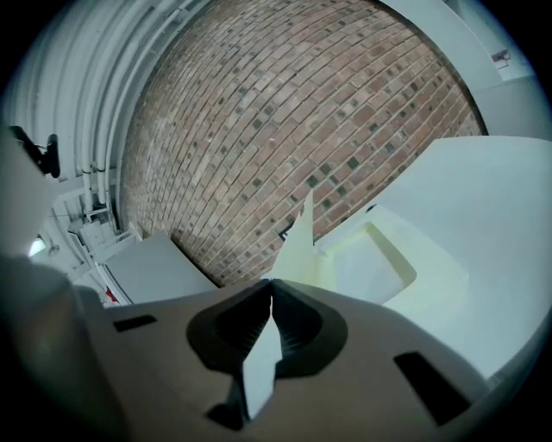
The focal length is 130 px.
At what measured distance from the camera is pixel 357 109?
390mm

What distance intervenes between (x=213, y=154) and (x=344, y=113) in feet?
2.108

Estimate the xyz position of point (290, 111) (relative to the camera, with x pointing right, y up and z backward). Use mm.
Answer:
(68, 445, -462)

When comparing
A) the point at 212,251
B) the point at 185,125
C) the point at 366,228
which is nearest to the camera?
the point at 366,228

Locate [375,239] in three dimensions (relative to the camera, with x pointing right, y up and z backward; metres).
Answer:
(0.254, -0.056, -0.276)

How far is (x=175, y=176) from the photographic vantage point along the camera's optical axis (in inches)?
28.29

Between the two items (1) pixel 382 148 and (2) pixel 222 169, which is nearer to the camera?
(1) pixel 382 148

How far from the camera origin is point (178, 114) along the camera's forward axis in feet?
1.848

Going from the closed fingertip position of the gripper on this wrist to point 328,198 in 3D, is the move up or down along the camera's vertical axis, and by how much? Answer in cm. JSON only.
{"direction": "up", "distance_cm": 13.4}

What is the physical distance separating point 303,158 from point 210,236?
72.7cm

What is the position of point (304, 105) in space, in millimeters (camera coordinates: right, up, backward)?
(128, 464, -439)

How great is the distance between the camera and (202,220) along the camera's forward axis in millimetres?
781

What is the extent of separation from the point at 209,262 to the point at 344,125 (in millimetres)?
1181

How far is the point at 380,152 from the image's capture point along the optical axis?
42.6 cm

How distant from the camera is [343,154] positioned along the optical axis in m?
0.475

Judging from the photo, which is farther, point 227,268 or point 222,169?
point 227,268

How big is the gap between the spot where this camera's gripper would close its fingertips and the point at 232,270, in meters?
0.890

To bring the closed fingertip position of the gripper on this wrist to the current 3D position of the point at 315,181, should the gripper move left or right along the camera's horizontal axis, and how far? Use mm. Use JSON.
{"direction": "right", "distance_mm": 186}

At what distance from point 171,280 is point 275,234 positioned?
2.510ft

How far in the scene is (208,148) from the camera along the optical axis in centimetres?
60.4

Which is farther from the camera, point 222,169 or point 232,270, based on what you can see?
point 232,270

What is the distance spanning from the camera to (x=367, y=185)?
0.488m

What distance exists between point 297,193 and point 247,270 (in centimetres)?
60.8

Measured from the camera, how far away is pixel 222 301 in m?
0.065

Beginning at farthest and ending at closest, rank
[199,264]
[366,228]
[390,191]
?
1. [199,264]
2. [390,191]
3. [366,228]

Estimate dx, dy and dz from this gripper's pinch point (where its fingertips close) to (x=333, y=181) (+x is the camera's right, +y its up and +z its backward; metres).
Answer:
(0.262, 0.205, -0.417)

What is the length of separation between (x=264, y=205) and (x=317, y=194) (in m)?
0.259
